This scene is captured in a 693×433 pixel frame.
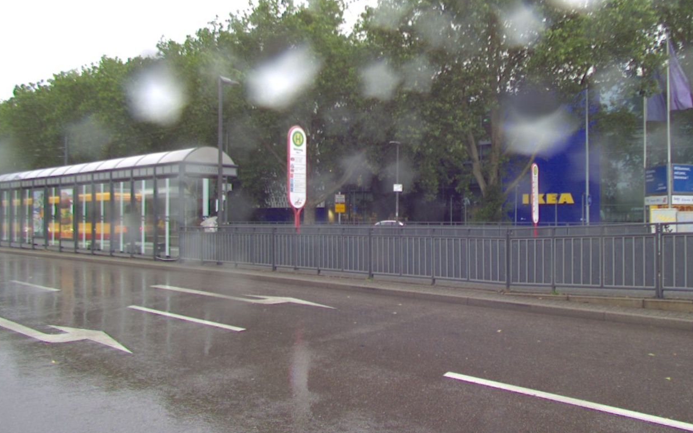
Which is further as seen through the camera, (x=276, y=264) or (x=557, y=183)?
(x=557, y=183)

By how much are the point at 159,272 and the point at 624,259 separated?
10875mm

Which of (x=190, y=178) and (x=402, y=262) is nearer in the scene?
(x=402, y=262)

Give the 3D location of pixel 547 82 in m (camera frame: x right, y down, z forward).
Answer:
(10.04, -6.50, 27.00)

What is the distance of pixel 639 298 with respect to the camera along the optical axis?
705 centimetres

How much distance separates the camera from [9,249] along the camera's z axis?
24611 mm

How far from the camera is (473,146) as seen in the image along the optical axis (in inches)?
1395

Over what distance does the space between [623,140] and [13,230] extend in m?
33.7

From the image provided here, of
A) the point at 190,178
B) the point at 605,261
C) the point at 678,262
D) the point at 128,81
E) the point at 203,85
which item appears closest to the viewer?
the point at 678,262

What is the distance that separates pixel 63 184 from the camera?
20.5 m

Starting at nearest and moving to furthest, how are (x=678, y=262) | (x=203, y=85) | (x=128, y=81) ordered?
1. (x=678, y=262)
2. (x=203, y=85)
3. (x=128, y=81)

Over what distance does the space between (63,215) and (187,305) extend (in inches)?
339

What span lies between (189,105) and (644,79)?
103 feet

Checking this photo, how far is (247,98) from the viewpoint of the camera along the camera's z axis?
4141cm

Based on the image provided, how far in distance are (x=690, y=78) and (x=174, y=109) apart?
34.6 meters

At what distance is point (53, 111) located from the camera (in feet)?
206

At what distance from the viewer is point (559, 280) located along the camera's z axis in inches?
308

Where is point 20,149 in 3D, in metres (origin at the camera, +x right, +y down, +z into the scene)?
(-36.35, -7.31, 64.29)

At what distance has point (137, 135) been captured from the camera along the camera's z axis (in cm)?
6028

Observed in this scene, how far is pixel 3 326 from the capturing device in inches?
307

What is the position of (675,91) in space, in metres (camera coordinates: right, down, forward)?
(17.19, -6.35, 27.98)

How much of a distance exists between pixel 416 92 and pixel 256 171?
21.1 meters

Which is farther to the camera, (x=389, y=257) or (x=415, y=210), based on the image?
(x=415, y=210)
